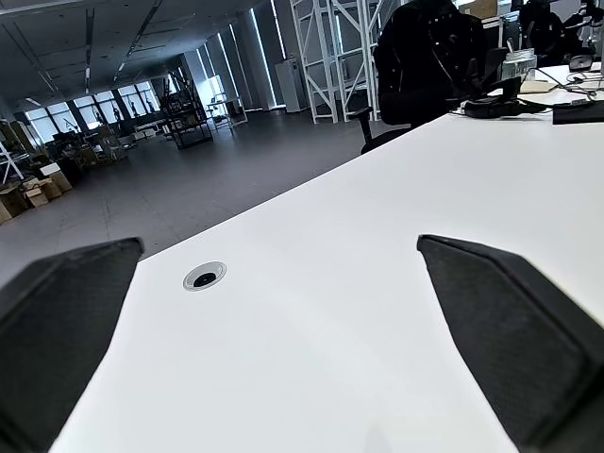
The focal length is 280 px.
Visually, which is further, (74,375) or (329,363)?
(329,363)

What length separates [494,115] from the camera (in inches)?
30.60

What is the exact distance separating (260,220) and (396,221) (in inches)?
10.23

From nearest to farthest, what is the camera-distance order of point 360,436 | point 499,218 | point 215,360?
point 360,436, point 215,360, point 499,218

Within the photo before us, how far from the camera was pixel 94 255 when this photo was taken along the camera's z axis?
0.245 feet

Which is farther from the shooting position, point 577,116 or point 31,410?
point 577,116

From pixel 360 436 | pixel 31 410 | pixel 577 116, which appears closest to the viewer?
pixel 31 410

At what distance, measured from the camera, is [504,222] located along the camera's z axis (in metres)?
0.36

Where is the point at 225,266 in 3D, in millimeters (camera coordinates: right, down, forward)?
(-114, 42, 433)

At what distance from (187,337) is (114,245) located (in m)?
0.26

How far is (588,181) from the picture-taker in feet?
1.28

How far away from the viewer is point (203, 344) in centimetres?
29.6

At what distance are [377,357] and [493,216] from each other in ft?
0.90

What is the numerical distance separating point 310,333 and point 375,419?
9.7cm

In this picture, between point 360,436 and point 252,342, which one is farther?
point 252,342

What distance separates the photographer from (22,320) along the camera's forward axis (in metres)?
0.05

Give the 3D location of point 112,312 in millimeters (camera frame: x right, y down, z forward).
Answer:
(-53, 21, 81)

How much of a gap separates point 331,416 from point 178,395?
135 mm

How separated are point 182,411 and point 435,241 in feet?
0.80

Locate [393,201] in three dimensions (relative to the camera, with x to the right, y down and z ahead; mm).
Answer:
(163, -66, 500)

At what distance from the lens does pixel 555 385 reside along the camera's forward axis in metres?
0.05

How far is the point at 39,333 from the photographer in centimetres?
5.5

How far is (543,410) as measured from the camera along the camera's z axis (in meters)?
0.05
